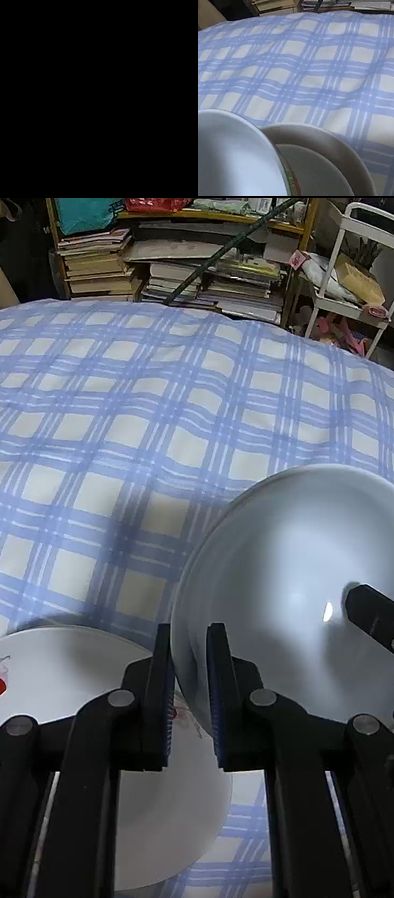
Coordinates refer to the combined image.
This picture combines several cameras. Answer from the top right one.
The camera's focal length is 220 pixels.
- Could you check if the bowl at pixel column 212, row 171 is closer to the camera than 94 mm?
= no
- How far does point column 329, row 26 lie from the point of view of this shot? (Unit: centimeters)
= 33.5
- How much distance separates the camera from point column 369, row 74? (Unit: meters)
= 0.248
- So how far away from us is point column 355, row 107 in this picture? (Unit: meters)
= 0.220
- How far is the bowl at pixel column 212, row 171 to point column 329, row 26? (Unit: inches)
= 11.0
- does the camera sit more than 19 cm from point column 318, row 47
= yes
